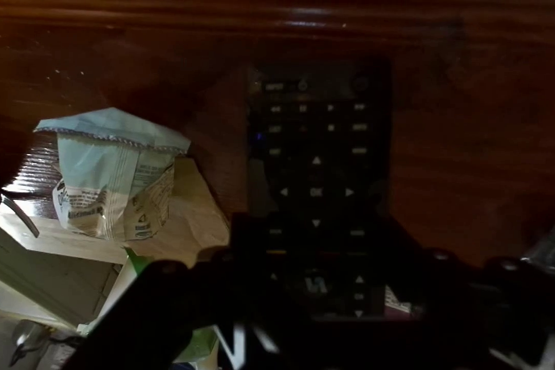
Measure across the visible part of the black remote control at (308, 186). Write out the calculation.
Physical span ≈ 5.7 cm
Edges: (248, 185), (387, 188)
Apparent span = √((387 − 248)² + (188 − 185)²) = 139 px
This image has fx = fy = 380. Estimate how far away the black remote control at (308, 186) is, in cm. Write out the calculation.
Depth = focal length × physical span ÷ apparent span = 380 × 5.7 ÷ 139 = 15.6 cm
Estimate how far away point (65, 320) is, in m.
1.873
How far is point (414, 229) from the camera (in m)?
0.312
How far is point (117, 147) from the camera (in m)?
0.223
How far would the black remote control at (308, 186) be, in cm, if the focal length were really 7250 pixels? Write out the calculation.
Depth = focal length × physical span ÷ apparent span = 7250 × 5.7 ÷ 139 = 297.3 cm
